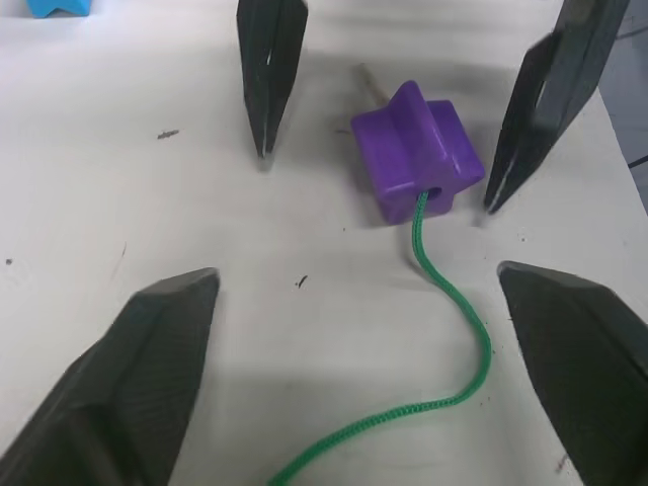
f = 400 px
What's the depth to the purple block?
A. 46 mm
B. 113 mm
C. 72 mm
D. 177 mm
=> B
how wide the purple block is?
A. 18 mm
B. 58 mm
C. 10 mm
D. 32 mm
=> D
